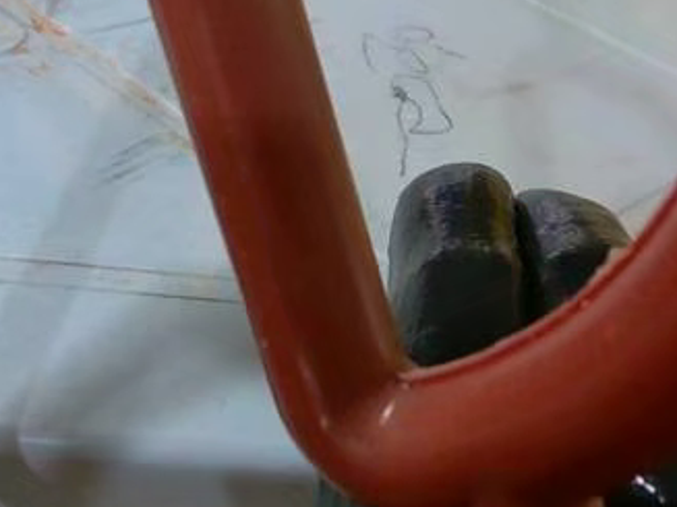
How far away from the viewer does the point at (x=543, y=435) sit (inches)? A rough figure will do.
Maybe 2 in.
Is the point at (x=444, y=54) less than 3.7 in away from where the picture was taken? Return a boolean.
false
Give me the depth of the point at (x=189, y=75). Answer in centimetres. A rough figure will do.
6 cm.
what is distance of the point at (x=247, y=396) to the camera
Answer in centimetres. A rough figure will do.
13 cm from the camera.
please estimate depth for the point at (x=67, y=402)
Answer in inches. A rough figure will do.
Close to 5 in.
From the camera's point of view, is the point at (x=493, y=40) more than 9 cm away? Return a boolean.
true
